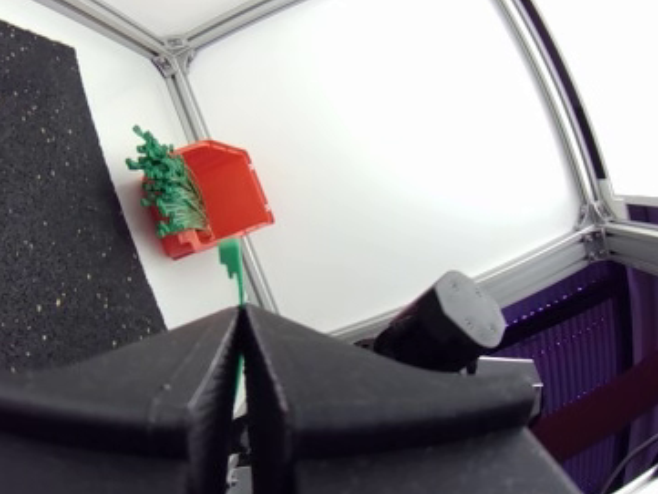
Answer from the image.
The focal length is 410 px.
Question: Check if point (117,102) is closer to camera than point (8,245).
Answer: no

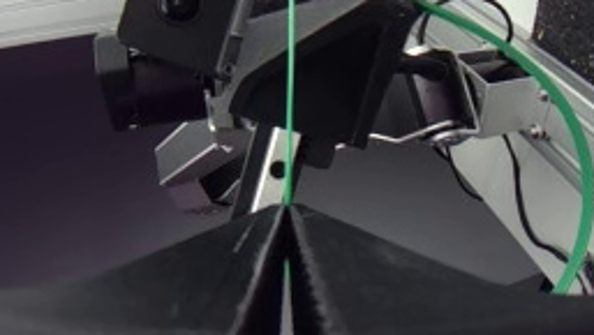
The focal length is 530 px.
Question: Check if point (505,139) is closer to camera than point (366,273).
Answer: no

